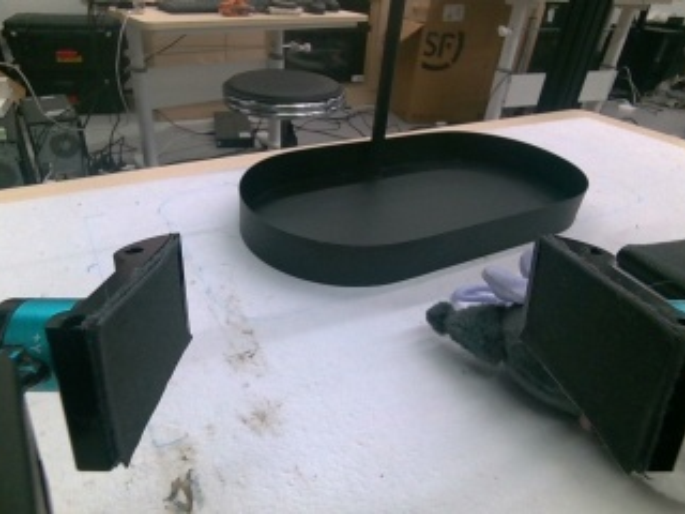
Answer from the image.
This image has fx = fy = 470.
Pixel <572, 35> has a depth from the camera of 1.30 m.
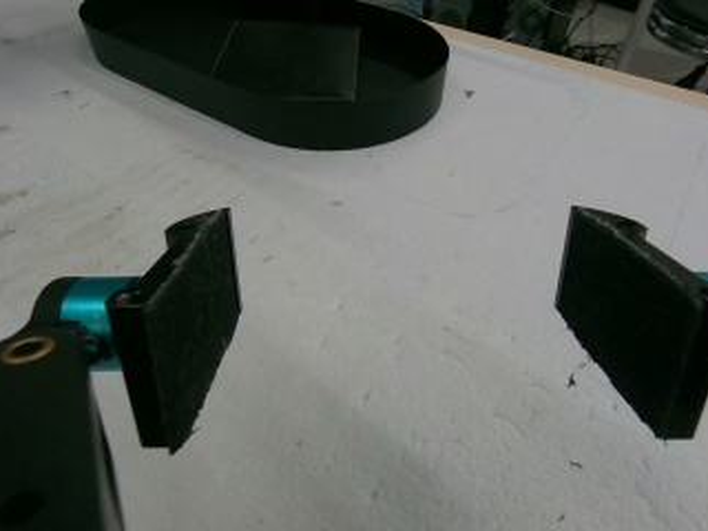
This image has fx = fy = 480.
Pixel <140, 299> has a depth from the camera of 0.08 m.
